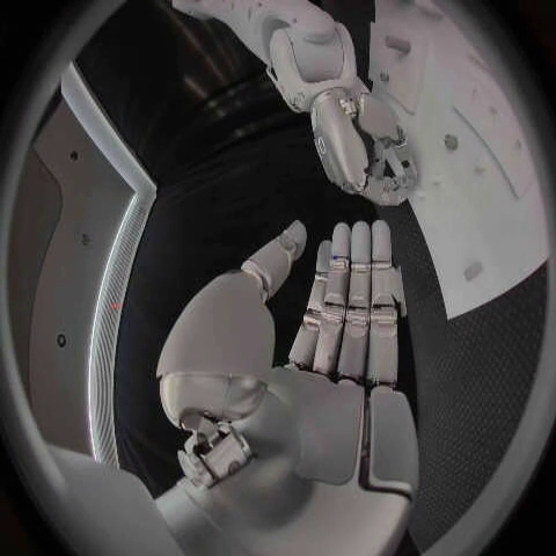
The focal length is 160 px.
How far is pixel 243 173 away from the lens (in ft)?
3.546

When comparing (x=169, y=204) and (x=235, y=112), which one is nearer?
(x=235, y=112)

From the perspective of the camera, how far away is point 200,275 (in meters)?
0.909

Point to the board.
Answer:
(463, 94)

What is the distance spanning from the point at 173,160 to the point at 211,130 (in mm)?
591

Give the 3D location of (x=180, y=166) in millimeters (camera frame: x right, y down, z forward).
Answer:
(-1123, -1011, 1375)

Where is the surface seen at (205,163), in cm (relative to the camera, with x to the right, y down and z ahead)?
(-77.9, -95.7, 135.9)

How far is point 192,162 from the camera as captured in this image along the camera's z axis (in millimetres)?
1363

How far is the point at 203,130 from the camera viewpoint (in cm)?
107.8

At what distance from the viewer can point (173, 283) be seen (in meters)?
0.977

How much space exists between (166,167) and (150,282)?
1096 millimetres

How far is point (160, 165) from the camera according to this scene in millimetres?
1306

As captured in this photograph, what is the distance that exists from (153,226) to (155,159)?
2.039ft

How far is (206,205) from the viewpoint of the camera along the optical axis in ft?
3.656

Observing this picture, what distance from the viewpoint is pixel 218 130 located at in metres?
1.099

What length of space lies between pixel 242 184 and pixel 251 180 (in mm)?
74

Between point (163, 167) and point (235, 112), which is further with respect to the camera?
point (163, 167)
